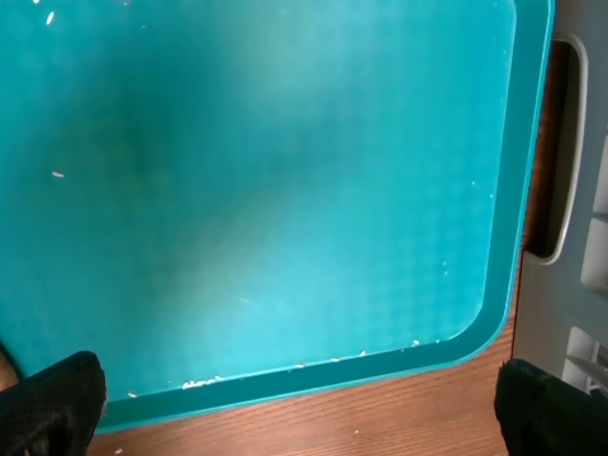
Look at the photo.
- how far away is point <215, 327> from the camera in this shot
Use m. Format: JSON
- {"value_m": 0.302}
- the depth at point <243, 370>? Use m. Format: JSON
- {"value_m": 0.323}
- Which has more distance from the camera: the teal tray @ <275, 190> or point <395, 433>? Format: JSON
- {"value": "point <395, 433>"}
- Which object has the greater depth, point <193, 228> or point <394, 374>? Format: JSON
- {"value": "point <394, 374>"}
- Tell me how far it is between point <215, 327> and point <395, 433>. Use m. Format: JSON
- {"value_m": 0.214}
